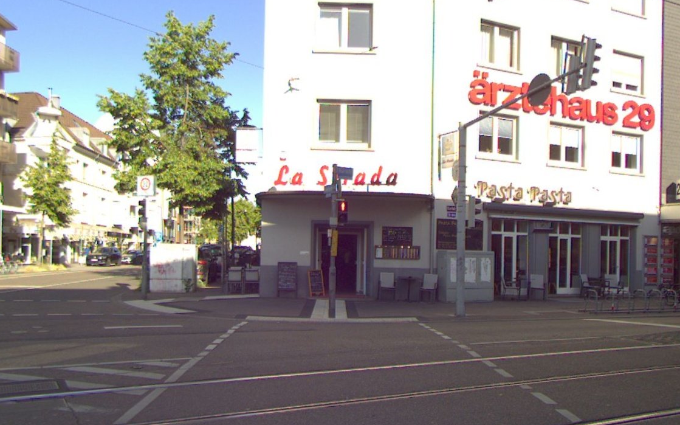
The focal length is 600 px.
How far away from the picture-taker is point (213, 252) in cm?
3223

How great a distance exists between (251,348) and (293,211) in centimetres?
1108

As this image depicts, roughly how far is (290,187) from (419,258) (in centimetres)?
499

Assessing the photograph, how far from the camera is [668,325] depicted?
13454 millimetres

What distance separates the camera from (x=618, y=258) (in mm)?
24949

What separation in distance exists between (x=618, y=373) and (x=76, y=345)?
24.9 feet

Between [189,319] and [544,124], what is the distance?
15.5 meters

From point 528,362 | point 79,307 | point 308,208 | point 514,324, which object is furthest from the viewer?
point 308,208

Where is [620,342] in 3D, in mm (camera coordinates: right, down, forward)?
(4872, 2171, 10466)

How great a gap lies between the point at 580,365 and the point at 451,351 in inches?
70.9

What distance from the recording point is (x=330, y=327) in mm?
11941

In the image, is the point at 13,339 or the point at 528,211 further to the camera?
the point at 528,211

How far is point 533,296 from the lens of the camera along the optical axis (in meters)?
21.4

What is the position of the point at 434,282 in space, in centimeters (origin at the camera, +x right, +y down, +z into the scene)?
(311, 223, 1983)

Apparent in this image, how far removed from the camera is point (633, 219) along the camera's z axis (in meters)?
24.5

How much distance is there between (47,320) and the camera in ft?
38.5

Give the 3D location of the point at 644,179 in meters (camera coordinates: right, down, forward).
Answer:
(12.50, -1.30, 25.10)

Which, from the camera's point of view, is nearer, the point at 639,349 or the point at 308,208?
the point at 639,349

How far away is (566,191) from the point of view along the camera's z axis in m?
22.9

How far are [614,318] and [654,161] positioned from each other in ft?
40.3

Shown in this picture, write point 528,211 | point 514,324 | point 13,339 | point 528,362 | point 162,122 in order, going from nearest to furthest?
point 528,362 → point 13,339 → point 514,324 → point 528,211 → point 162,122

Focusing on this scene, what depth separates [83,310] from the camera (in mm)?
13816

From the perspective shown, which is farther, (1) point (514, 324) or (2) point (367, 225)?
(2) point (367, 225)
